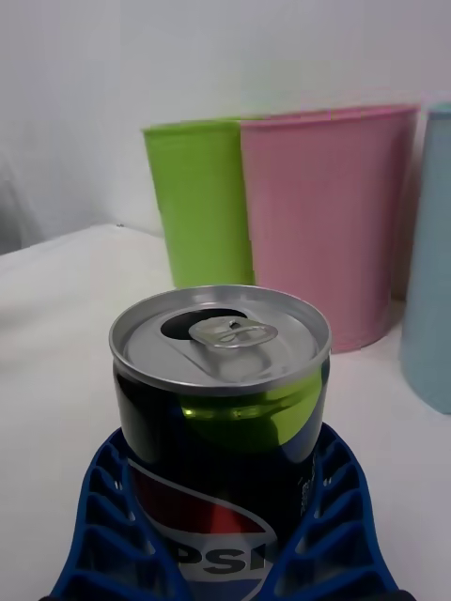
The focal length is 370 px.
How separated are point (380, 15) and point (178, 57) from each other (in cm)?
30.3

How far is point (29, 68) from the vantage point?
877mm

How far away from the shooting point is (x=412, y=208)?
1.244 feet

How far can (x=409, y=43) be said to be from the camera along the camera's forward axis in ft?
1.13

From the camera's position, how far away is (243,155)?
339mm

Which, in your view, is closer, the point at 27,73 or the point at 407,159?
the point at 407,159

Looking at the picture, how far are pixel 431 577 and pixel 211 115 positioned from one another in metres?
0.57

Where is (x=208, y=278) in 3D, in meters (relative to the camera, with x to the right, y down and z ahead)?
(-0.017, -0.032, 0.474)

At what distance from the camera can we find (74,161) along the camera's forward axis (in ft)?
3.01

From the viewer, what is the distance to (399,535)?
0.22 m

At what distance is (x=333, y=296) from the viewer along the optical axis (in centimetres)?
34.7

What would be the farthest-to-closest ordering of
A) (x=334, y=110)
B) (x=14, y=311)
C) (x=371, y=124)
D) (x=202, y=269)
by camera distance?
1. (x=14, y=311)
2. (x=202, y=269)
3. (x=334, y=110)
4. (x=371, y=124)

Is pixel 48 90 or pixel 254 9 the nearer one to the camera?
pixel 254 9

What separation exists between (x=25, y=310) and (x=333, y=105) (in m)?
0.50

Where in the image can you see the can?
(220, 412)

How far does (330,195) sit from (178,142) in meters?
0.18

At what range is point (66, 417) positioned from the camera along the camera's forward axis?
33.8cm

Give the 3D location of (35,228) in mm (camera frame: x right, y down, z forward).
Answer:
(-690, -277, 1359)
